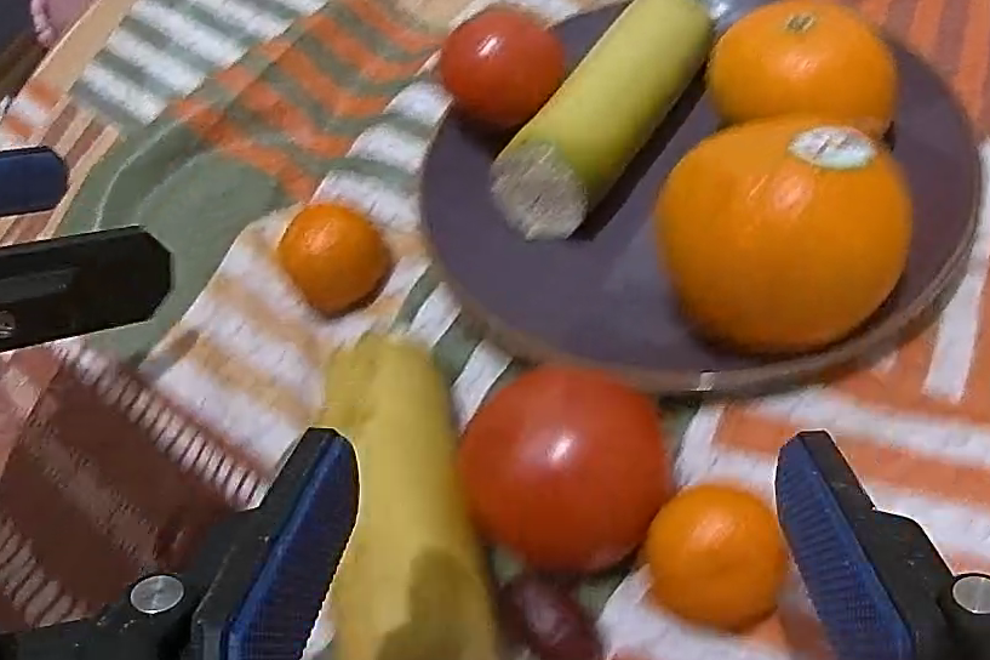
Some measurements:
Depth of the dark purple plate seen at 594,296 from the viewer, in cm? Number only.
22.9
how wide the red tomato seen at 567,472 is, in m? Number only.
0.047
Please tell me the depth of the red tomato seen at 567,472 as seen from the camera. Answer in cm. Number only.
15.8
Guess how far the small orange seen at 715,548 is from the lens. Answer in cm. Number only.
15.1
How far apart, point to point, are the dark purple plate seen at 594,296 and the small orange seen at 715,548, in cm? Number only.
9.6
